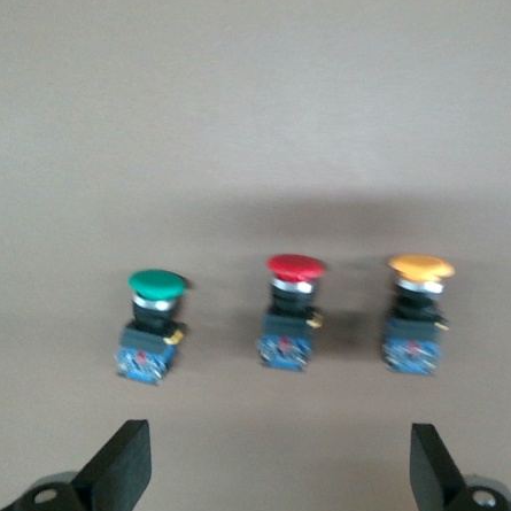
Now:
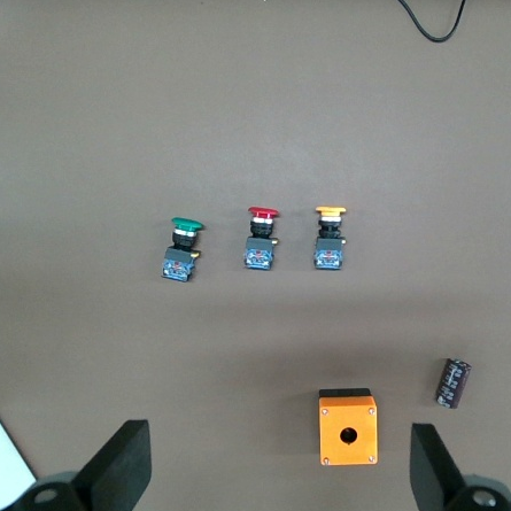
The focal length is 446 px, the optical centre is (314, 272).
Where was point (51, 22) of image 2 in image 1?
out of view
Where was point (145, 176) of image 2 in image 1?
[83, 193]
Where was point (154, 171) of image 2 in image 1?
[98, 185]
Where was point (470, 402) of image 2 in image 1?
out of view
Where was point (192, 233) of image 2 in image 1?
[166, 304]
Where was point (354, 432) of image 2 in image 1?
out of view
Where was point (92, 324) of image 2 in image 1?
[18, 430]
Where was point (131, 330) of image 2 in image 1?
[80, 441]
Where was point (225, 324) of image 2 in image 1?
[230, 440]
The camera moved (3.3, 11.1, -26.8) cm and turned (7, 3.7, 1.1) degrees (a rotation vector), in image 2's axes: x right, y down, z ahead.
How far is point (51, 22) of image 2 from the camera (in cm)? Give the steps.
Match in image 1: out of view, so can't triangulate
Depth by eye ≈ 56.1 cm
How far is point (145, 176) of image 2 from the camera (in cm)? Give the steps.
Match in image 1: (83, 193)
Lens distortion: small
Corrected for the turn = (83, 193) rotated by (-7, -3.7, -1.1) degrees = (48, 251)
Disparity in x = 48 - 145 = -97 px
Pixels from centre = 48 - 314 = -266 px
Depth = (focal length · move right - pixels from centre · move ahead) / disparity = (446 · 3.3 - (-266) · (-26.8)) / (-97) = (1471.8 - 7128.8) / (-97) = -5657 / (-97) = 58.3 cm
